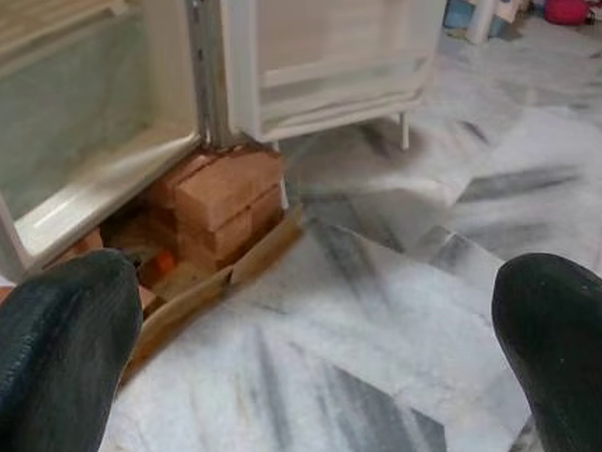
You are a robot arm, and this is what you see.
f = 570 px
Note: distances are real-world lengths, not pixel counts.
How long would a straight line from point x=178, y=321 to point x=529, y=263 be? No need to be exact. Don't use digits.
ninety-one centimetres
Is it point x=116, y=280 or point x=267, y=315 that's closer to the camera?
point x=116, y=280
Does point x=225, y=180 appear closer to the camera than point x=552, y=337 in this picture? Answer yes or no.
no
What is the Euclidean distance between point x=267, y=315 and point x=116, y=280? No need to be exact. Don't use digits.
ninety-two centimetres
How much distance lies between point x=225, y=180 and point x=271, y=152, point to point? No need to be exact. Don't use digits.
eleven centimetres
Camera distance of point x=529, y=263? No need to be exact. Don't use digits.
nine centimetres
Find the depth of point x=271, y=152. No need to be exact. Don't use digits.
one hundred four centimetres
